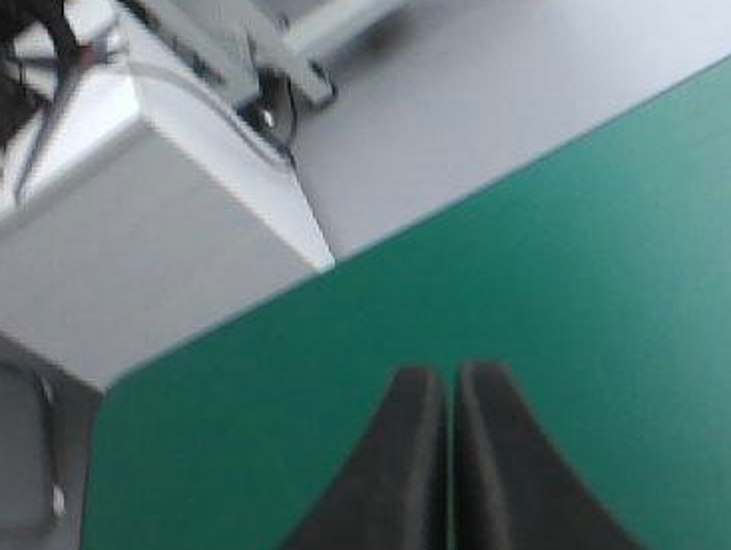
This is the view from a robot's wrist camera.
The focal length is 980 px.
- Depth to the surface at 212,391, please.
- ~64.1 cm
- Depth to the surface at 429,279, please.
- ~59.3 cm
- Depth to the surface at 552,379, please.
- ~51.1 cm
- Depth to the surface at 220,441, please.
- ~61.4 cm
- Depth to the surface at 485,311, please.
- ~55.8 cm
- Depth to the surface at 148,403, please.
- ~66.6 cm
